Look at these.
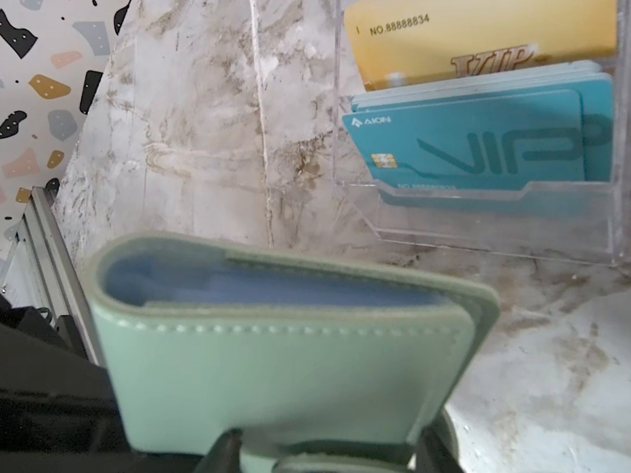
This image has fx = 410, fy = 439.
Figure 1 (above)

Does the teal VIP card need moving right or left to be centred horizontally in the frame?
Left.
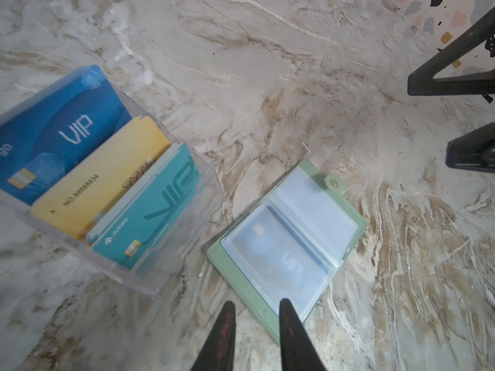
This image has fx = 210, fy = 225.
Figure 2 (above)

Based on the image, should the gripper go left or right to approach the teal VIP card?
Left.
